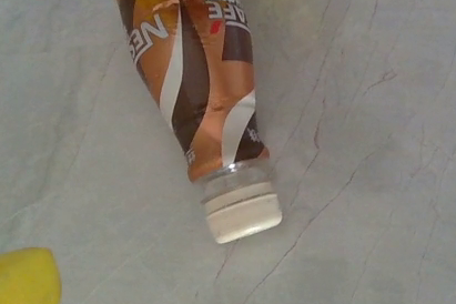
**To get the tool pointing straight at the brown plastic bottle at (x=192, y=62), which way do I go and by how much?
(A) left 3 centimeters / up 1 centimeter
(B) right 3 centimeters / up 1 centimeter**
(A) left 3 centimeters / up 1 centimeter

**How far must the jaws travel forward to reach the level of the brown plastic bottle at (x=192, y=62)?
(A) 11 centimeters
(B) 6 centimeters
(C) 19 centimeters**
(A) 11 centimeters

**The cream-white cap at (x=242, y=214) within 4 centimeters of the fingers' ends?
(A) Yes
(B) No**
(B) No

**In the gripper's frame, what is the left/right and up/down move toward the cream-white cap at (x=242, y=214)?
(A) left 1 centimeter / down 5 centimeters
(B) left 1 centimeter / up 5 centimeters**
(A) left 1 centimeter / down 5 centimeters

